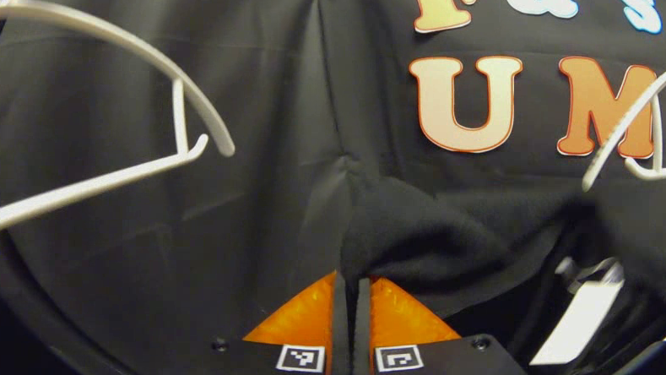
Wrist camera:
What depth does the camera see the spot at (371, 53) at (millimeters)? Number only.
846
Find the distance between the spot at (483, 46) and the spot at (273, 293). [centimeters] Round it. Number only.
105
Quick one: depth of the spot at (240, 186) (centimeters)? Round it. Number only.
60
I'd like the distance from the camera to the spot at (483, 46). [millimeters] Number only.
621
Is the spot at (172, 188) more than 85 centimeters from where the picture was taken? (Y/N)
N
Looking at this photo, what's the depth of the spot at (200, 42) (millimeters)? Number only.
445
